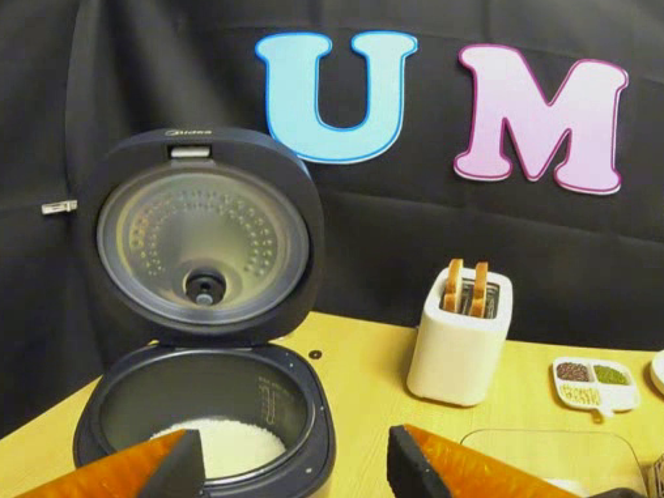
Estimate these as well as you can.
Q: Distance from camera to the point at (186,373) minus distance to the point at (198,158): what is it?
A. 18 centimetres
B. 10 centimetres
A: B
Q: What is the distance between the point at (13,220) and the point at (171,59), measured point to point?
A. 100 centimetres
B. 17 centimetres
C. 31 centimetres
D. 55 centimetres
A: D
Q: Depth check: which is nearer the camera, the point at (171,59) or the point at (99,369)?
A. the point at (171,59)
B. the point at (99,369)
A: A
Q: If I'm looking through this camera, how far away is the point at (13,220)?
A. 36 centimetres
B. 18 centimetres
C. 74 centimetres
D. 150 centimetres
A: C
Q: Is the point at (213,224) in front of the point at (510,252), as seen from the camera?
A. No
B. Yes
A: B
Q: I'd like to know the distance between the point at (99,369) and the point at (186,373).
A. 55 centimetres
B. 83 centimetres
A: B
